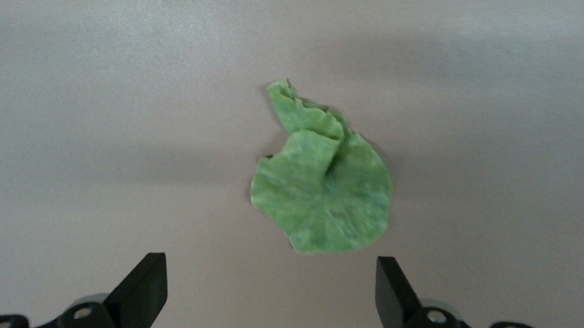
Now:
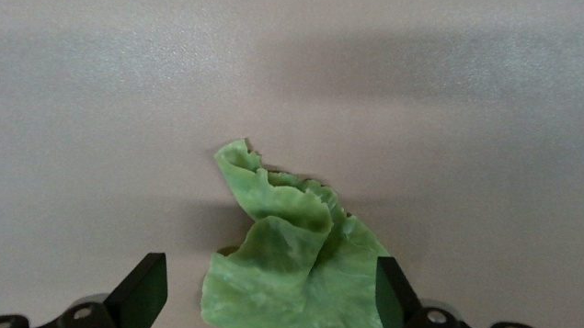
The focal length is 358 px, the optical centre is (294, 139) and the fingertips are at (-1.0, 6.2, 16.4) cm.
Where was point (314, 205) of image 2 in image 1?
[332, 123]
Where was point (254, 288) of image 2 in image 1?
[287, 182]
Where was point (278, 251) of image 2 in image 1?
[306, 154]
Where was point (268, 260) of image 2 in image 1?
[299, 161]
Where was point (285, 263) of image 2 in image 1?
[311, 162]
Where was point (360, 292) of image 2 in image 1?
[359, 189]
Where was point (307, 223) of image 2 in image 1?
[327, 135]
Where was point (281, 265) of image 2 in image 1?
[308, 163]
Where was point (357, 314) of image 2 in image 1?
[356, 204]
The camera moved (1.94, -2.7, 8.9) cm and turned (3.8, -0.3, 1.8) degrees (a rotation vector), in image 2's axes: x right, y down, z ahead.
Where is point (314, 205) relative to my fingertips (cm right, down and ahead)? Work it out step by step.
Match in image 1: (332, 123)
Lens distortion: small
Without the rotation = (332, 123) rotated by (-3.8, 0.3, -1.8) degrees = (334, 146)
Shift in y = 146 − 205 = -59 px
Pixels from centre = 146 − 139 = 7 px
Depth = (focal length × move down − pixels from centre × move ahead) / shift = (358 × (-2.7) − 7 × 8.9) / (-59) = (-966.6 − 62.3) / (-59) = -1028.9 / (-59) = 17.4 cm
Right of the camera = (x − centre x) × depth / focal length = (314 − 294) × 17.4 / 358 = 1.0 cm
Down from the camera = (y − centre y) × depth / focal length = (205 − 139) × 17.4 / 358 = 3.2 cm
Offset = (right, down, depth) − fingertips = (1.0, 3.2, 17.4) − (-1.0, 6.2, 16.4) = (2.0, -3.0, 1.0) cm
Between the fingers? no
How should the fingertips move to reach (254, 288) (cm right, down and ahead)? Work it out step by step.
Match in image 1: (287, 182)
Lens distortion: small
Without the rotation = (287, 182) rotated by (-3.8, 0.3, -1.8) degrees = (291, 206)
Shift in y = 206 − 288 = -82 px
Pixels from centre = 206 − 139 = 67 px
Depth = (focal length × move down − pixels from centre × move ahead) / shift = (358 × (-2.7) − 67 × 8.9) / (-82) = (-966.6 − 596.3) / (-82) = -1562.9 / (-82) = 19.1 cm
Right of the camera = (x − centre x) × depth / focal length = (254 − 294) × 19.1 / 358 = -2.1 cm
Down from the camera = (y − centre y) × depth / focal length = (288 − 139) × 19.1 / 358 = 7.9 cm
Offset = (right, down, depth) − fingertips = (-2.1, 7.9, 19.1) − (-1.0, 6.2, 16.4) = (-1.1, 1.7, 2.7) cm
Between the fingers? no
